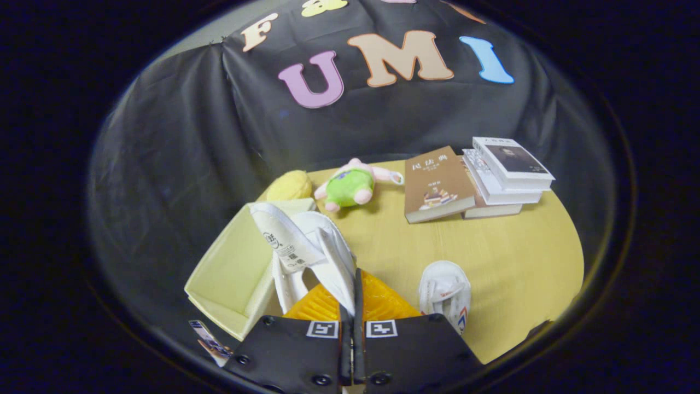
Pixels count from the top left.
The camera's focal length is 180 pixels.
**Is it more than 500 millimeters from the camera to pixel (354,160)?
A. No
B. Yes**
B.

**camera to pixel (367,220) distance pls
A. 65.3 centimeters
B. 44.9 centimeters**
B.

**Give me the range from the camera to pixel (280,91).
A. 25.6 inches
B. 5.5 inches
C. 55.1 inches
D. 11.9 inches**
A.

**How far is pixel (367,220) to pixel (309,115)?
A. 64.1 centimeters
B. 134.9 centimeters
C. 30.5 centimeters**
A.

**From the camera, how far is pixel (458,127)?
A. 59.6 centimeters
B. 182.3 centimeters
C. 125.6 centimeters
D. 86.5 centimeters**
A.

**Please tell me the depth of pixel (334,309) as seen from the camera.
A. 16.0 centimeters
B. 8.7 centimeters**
B.

